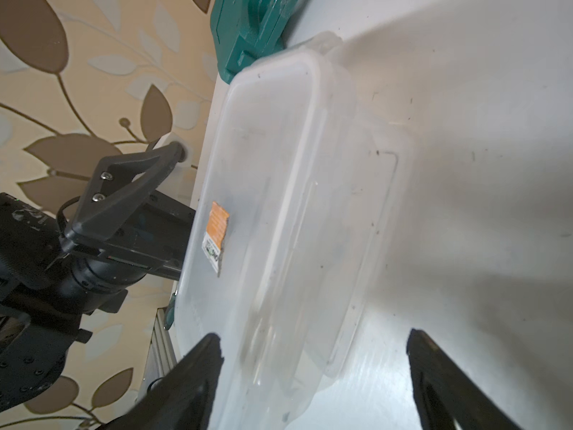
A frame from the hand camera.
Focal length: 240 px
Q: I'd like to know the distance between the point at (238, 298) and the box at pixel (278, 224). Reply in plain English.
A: I'd say 4.2 centimeters.
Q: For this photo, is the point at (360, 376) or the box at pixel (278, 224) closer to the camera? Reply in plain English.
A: The box at pixel (278, 224) is closer.
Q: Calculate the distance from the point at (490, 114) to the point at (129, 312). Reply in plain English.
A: Approximately 71.9 centimeters.
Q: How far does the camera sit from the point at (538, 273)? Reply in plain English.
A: Its depth is about 8.4 centimeters.
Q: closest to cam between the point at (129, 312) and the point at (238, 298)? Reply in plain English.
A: That's the point at (238, 298).
